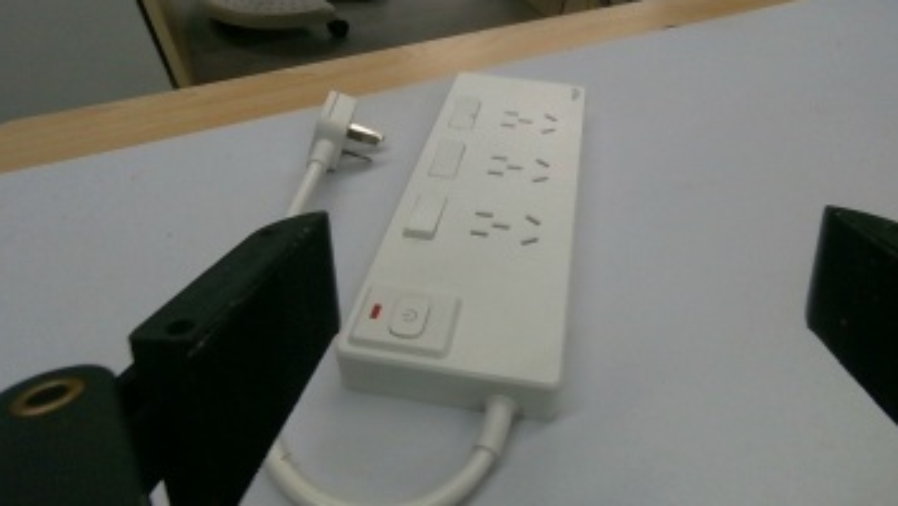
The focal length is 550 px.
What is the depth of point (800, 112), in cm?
39.3
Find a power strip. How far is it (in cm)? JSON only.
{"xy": [451, 340], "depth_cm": 21.0}
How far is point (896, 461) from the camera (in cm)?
21.0
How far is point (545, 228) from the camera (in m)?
0.26
